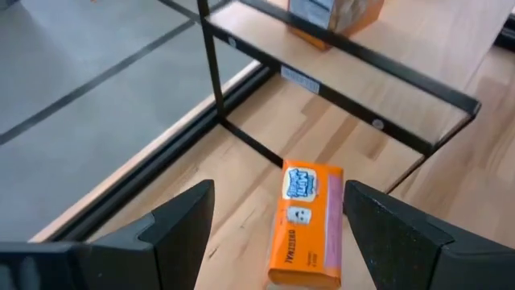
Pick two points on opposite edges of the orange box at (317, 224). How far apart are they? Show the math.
Real size ≈ 3.8 cm
Edges: (275, 221), (341, 227)
Size in the image = √((341 - 275)² + (227 - 221)²) = 66 px
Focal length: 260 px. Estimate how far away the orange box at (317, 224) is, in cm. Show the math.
Depth = focal length · real size / size in the image = 260 · 3.8 / 66 = 15.0 cm
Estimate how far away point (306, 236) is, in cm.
14.4
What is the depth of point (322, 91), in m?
0.18
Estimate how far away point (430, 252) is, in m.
0.06
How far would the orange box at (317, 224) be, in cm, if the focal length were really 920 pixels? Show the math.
Depth = focal length · real size / size in the image = 920 · 3.8 / 66 = 53.0 cm
